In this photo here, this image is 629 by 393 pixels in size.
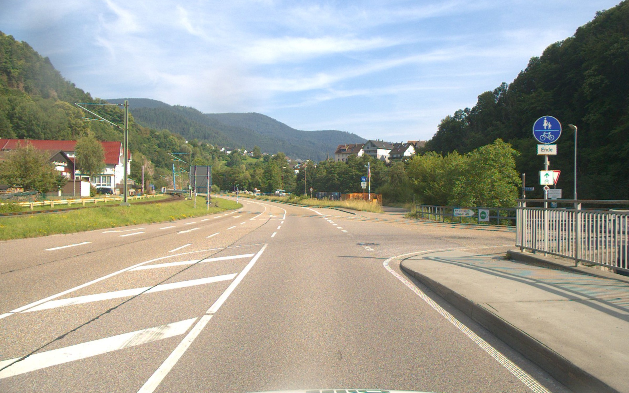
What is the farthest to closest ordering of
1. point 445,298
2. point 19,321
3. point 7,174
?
1. point 7,174
2. point 445,298
3. point 19,321

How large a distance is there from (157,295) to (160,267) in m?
3.35

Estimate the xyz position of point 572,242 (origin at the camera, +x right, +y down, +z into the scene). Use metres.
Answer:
(4.91, 0.92, 10.26)

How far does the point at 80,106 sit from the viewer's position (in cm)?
3773

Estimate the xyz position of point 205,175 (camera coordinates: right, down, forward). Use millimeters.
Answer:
(-12653, -1857, 58551)

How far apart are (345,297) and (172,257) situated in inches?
270

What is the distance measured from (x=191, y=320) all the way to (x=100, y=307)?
167 centimetres

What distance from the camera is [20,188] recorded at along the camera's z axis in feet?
185

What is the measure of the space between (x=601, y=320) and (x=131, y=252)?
495 inches

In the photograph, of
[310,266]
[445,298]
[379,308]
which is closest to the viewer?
[379,308]

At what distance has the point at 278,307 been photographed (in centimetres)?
743

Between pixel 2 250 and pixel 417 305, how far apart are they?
41.6 ft

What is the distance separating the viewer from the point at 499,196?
155ft

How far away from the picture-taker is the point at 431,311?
716cm

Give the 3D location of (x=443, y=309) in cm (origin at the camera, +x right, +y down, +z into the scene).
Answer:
(169, 151, 722)

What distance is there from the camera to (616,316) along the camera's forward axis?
5.92 m

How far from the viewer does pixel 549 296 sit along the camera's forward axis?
7041mm

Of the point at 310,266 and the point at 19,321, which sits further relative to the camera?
the point at 310,266

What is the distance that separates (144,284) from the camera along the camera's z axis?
30.4 ft

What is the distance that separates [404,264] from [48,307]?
704 cm

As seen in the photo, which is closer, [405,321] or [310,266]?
[405,321]

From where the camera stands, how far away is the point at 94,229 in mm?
24428

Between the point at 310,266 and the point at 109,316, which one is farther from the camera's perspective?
the point at 310,266
